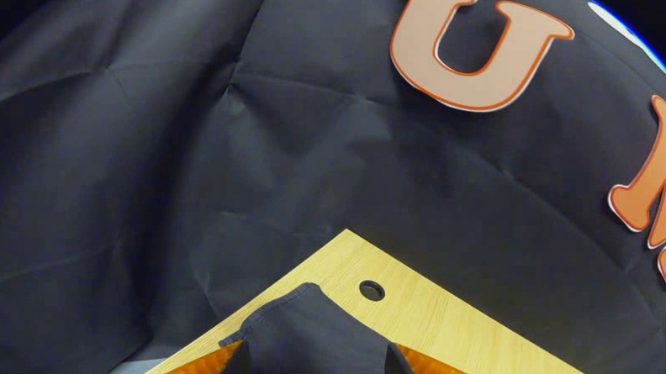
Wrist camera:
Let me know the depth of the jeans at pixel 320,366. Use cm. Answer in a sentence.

As far as I can tell, the jeans at pixel 320,366 are 25 cm from the camera.

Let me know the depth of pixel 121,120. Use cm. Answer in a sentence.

As far as I can tell, pixel 121,120 is 38 cm from the camera.

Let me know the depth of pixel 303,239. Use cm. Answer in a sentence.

As far as I can tell, pixel 303,239 is 66 cm from the camera.

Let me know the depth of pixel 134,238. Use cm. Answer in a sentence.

As far as I can tell, pixel 134,238 is 49 cm from the camera.

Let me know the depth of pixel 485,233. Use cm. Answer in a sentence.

As far as I can tell, pixel 485,233 is 43 cm from the camera.

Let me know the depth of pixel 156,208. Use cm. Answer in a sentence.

As far as I can tell, pixel 156,208 is 52 cm from the camera.

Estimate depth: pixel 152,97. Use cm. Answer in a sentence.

From the lens, pixel 152,97 is about 41 cm away.

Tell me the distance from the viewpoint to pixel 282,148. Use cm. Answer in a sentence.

As far as I can tell, pixel 282,148 is 58 cm from the camera.

